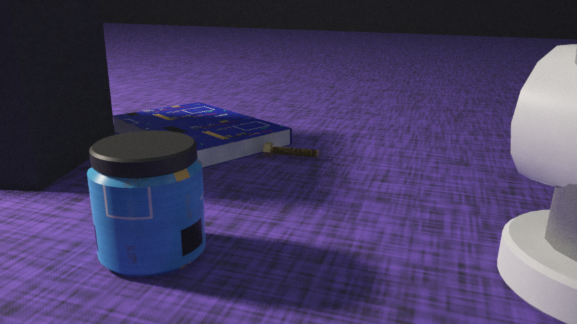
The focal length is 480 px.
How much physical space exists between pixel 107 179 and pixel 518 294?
1.021ft

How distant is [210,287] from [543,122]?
266 mm

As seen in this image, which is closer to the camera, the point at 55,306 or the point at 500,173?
the point at 55,306

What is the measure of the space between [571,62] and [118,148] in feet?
1.082

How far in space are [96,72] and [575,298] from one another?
60.1cm

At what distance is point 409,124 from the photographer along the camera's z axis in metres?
0.843

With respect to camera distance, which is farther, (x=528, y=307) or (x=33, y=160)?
(x=33, y=160)

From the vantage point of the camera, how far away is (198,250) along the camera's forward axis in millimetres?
389

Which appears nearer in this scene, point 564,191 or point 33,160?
point 564,191

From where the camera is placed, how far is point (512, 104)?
102.1 cm

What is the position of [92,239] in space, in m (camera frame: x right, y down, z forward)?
(-0.176, 0.069, 0.428)

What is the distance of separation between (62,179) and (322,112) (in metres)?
0.499

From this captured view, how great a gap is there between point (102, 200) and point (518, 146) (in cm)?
30.7

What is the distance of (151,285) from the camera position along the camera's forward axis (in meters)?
0.361

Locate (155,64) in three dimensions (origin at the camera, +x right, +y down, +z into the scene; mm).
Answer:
(-427, -313, 1534)

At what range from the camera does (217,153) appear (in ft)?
2.041

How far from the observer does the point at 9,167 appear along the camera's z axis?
20.58 inches

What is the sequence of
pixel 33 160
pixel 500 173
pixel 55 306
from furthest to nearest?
1. pixel 500 173
2. pixel 33 160
3. pixel 55 306

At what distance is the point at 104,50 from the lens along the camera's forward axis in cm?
66.9

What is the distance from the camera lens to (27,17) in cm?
49.5

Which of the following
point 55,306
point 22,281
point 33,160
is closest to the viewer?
point 55,306

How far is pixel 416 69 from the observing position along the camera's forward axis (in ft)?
5.009

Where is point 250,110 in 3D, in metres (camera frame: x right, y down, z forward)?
(-0.074, -0.099, 0.925)
